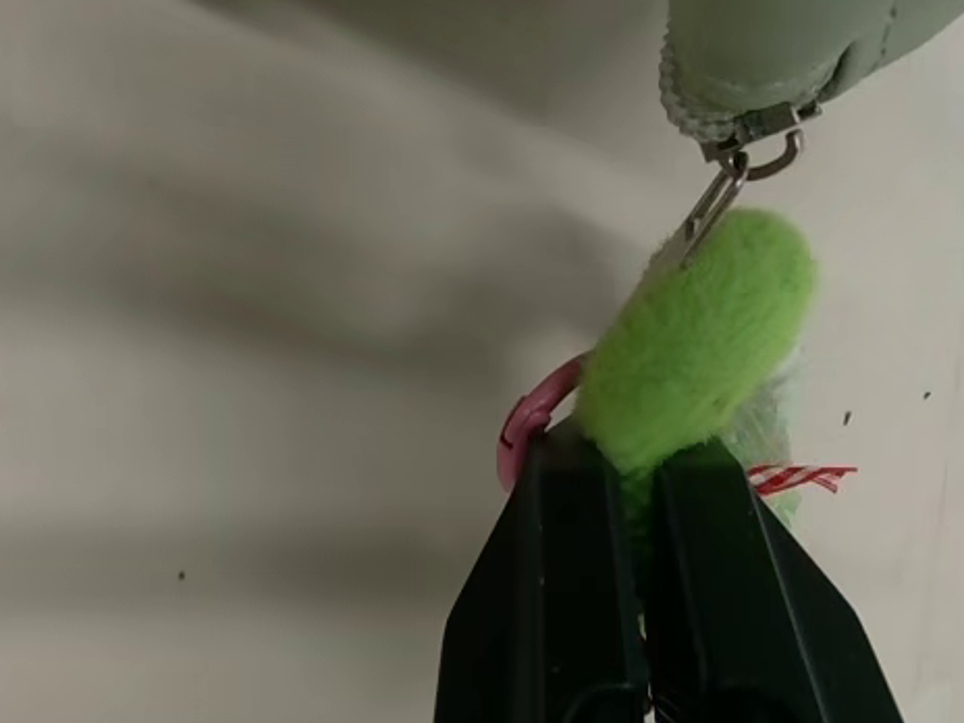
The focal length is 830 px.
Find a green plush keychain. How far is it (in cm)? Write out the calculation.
Pixel: (703, 345)
Endpoints: (602, 450), (798, 229)
Apparent size = √((798 - 602)² + (450 - 229)²) = 295 px
Physical size ≈ 2.9 cm
Distance from the camera = focal length × physical size / apparent size = 830 × 2.9 / 295 = 8.2 cm
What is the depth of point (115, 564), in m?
0.105
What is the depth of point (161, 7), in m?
0.100
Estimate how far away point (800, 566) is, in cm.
7.0
